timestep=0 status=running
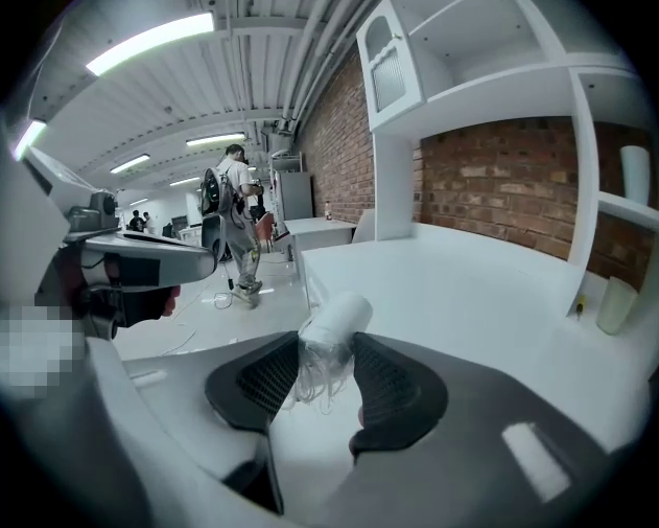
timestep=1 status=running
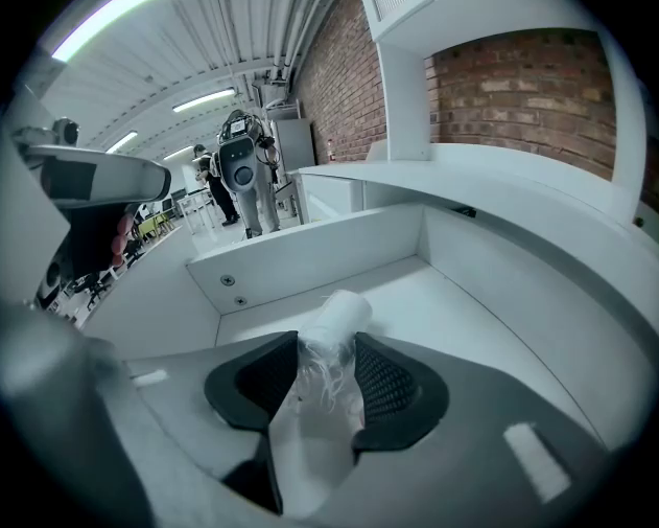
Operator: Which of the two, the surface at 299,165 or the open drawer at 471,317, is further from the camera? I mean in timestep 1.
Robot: Looks like the surface at 299,165.
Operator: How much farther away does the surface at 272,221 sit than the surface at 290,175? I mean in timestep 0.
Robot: By about 100 cm.
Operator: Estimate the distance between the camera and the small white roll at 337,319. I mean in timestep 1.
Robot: Its depth is about 11 cm.
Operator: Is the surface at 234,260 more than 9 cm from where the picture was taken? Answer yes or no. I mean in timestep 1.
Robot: yes
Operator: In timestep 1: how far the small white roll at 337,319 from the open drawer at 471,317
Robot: About 14 cm, straight-line.
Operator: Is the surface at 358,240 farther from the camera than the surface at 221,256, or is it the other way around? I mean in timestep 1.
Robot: That would be the surface at 358,240.
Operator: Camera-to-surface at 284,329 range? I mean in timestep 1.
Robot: The depth is 15 cm.
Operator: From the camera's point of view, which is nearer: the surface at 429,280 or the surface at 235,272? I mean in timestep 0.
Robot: The surface at 429,280 is closer to the camera.
